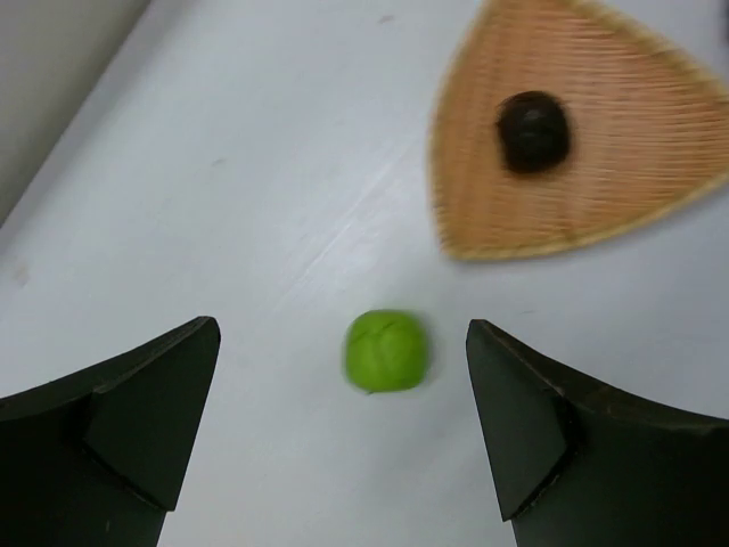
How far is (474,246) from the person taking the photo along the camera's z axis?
13.73 inches

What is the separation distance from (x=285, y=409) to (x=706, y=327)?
0.36 m

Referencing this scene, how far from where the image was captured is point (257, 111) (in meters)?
0.43

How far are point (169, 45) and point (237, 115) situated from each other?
0.355ft

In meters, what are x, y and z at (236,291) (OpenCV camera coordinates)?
(-0.115, 0.013, 0.430)

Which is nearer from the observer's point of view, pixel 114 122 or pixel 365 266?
pixel 365 266

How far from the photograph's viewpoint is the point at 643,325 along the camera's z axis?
0.36 metres

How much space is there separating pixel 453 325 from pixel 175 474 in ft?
0.98

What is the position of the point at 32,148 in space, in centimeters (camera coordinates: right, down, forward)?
(-34.3, -13.7, 46.9)

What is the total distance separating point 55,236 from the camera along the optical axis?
1.562 feet

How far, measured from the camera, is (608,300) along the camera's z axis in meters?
0.36

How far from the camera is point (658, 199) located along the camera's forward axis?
321 millimetres

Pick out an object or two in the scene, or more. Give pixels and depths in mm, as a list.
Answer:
- smooth green round fruit [387, 352]: 335 mm
- small purple-black fruit [532, 130]: 320 mm
- fruit bowl [592, 218]: 342 mm

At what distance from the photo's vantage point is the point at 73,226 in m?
0.47

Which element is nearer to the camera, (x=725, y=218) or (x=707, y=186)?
(x=707, y=186)

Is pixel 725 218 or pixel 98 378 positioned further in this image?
pixel 725 218

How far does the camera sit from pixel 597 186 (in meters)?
0.35

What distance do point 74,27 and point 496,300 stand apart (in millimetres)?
466
